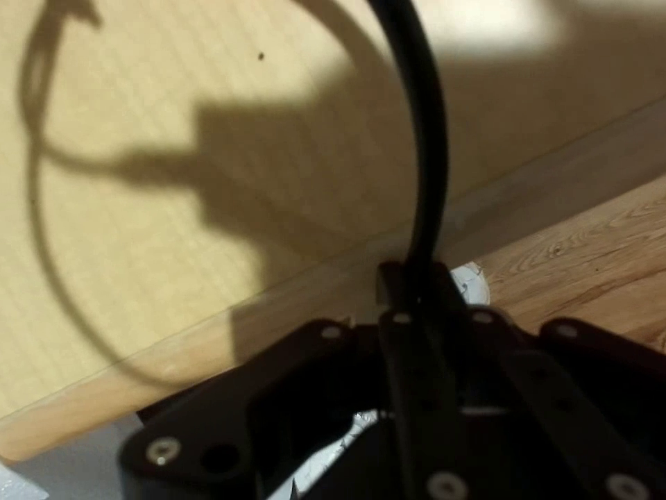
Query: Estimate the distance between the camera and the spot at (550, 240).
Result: about 96.8 cm
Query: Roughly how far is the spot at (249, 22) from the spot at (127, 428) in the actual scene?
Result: about 17.4 cm
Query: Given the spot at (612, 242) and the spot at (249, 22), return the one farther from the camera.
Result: the spot at (612, 242)
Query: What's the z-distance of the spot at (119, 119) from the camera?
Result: about 17.5 cm
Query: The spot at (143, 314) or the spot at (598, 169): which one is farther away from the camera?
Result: the spot at (143, 314)
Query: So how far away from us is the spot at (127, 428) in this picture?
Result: about 22.1 cm
